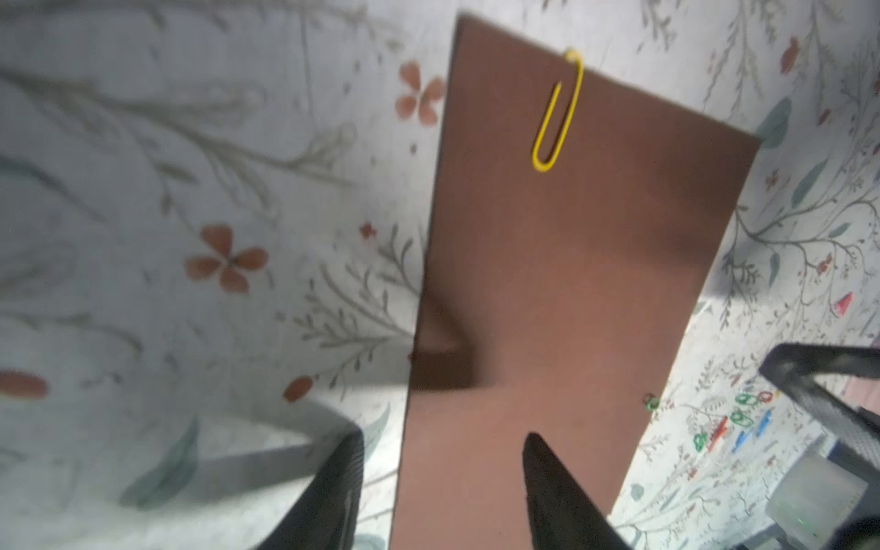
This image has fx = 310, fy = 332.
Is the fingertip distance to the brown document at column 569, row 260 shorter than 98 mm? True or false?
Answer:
true
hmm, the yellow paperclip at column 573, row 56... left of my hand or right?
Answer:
right
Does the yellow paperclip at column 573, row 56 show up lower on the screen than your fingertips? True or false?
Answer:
false
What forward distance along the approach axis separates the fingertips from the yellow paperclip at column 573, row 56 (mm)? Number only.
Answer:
38
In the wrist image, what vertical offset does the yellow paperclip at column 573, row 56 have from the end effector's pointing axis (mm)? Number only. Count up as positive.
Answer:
100
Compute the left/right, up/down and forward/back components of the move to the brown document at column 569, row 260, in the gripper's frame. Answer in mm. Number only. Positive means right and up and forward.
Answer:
(46, 43, 37)
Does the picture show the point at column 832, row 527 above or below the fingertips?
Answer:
below
